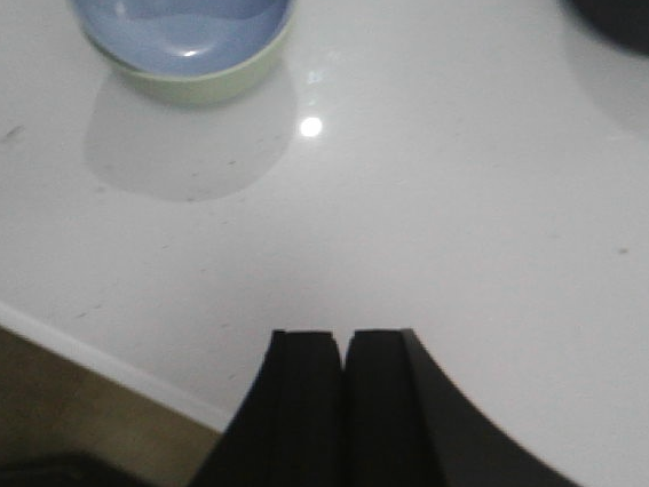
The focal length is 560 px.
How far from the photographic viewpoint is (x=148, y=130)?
374 millimetres

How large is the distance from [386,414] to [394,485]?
0.046ft

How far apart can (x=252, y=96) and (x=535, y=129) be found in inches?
7.75

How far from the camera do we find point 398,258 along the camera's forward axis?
1.139ft

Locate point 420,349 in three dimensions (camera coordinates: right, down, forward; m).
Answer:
(0.018, 0.020, 0.106)

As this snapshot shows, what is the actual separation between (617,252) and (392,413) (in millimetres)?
317

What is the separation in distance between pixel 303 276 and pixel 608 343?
0.599 ft

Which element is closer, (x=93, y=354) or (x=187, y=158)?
(x=93, y=354)

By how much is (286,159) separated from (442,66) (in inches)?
5.36

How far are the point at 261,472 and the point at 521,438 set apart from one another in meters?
0.271

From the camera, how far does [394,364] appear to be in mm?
102

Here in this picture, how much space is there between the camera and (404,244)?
351 mm

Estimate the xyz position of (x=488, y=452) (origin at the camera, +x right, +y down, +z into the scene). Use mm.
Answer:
(22, 28, 78)

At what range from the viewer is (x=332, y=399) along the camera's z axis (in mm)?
92

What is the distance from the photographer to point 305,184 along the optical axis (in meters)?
0.364

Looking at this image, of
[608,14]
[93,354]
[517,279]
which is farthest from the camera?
[608,14]

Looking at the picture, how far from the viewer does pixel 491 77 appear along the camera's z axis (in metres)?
0.402

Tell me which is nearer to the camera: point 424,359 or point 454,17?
point 424,359

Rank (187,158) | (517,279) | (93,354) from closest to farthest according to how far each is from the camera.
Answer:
(93,354), (517,279), (187,158)

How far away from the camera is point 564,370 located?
32.5cm

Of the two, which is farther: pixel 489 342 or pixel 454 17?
pixel 454 17

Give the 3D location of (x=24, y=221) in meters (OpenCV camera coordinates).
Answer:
(-0.182, -0.014, 0.347)

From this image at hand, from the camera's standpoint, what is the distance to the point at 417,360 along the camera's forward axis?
10.1 centimetres
